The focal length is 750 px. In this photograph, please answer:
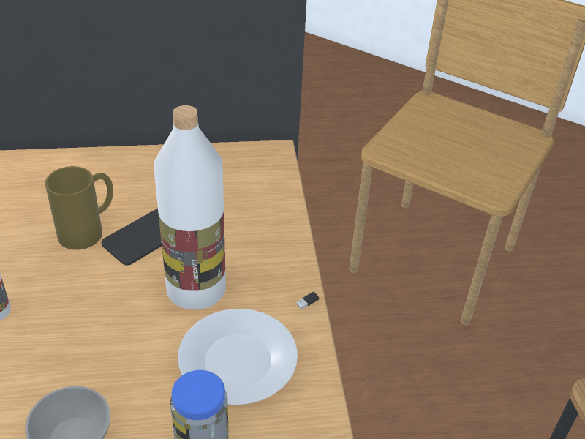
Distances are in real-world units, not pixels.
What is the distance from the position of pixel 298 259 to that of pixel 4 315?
437mm

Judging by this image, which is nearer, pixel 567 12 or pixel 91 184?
pixel 91 184

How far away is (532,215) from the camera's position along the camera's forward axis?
2.604 meters

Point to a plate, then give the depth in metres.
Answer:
[240, 353], 1.022 metres

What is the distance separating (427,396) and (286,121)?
100.0cm

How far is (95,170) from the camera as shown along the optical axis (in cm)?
130.9

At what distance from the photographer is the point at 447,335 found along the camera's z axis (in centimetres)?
218.6

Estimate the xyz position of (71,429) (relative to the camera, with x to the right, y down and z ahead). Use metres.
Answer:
(-0.273, 0.260, 0.923)

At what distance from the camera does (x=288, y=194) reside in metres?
1.282

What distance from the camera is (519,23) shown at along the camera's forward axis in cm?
202.2

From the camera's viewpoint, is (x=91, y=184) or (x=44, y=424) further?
(x=91, y=184)

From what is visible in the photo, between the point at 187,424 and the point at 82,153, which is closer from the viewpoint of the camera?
the point at 187,424

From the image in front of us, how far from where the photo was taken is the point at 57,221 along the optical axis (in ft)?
3.711

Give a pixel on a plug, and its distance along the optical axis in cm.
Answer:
(308, 300), 109.2 cm

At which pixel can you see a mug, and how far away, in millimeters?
(77, 207), 1108 millimeters

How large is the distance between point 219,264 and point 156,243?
16.5 centimetres

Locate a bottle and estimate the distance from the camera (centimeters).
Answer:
(191, 214), 95.8 centimeters

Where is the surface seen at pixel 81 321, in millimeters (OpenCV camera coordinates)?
(-298, 144, 1056)

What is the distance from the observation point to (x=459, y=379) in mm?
2071

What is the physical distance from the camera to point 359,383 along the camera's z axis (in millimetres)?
2047

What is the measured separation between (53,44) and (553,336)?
5.395 feet
